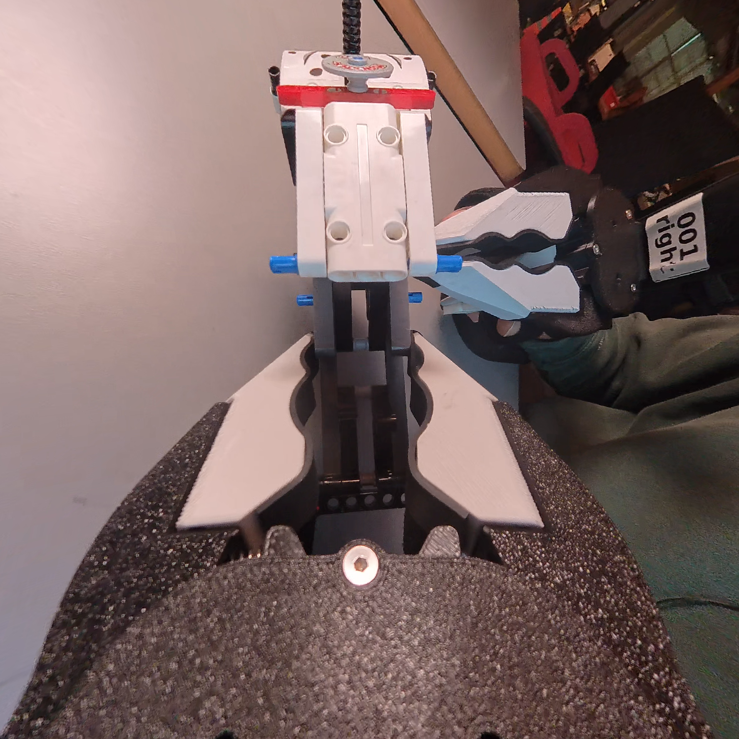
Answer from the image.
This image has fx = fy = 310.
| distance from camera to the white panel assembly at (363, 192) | 0.091 metres |
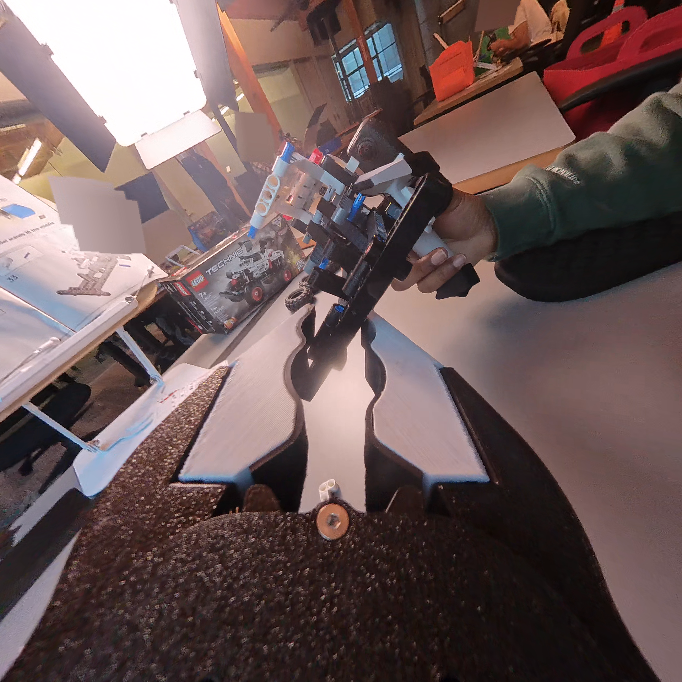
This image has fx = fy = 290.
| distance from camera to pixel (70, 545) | 0.329 metres |
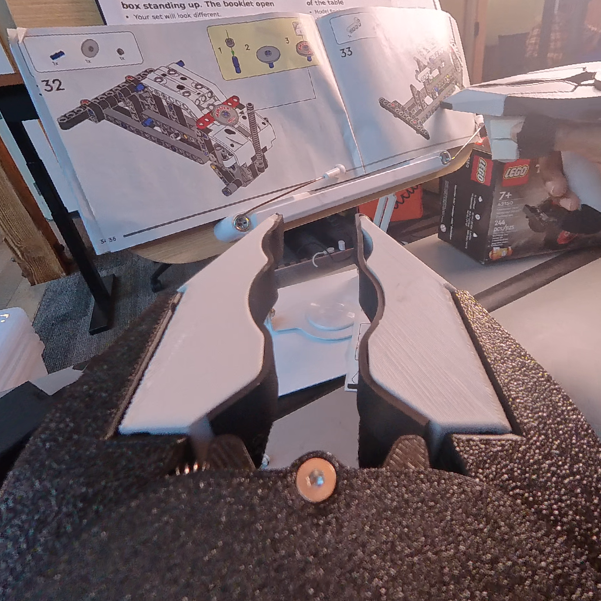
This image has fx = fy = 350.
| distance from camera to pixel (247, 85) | 0.230 metres |
